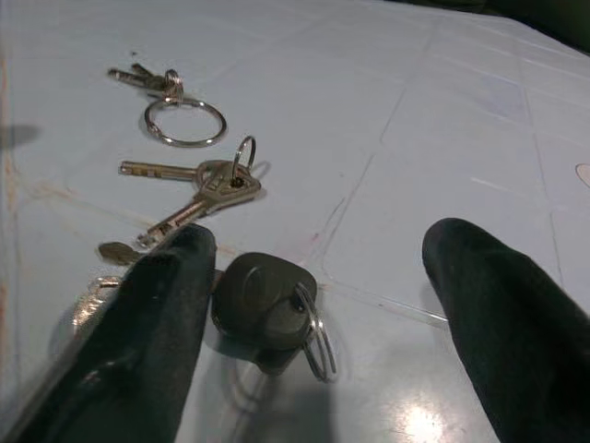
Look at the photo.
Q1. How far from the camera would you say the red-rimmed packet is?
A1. can't see any red-rimmed packet

Q2. From the surface at <442, 390>, how far is the black-fobbed keys at <263, 308>?
A2. 66 millimeters

